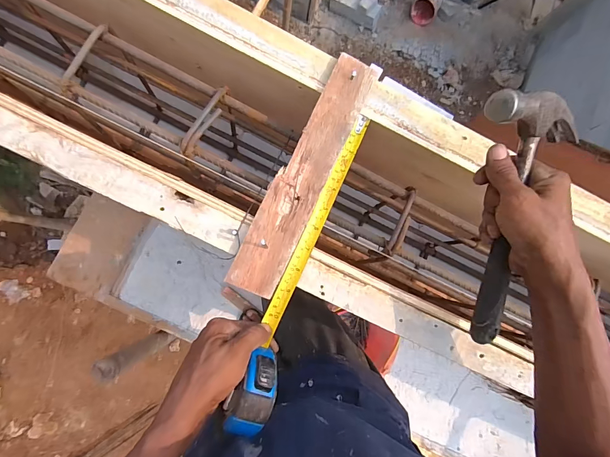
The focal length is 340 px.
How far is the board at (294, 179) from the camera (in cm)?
38.3
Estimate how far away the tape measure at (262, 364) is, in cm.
37.3
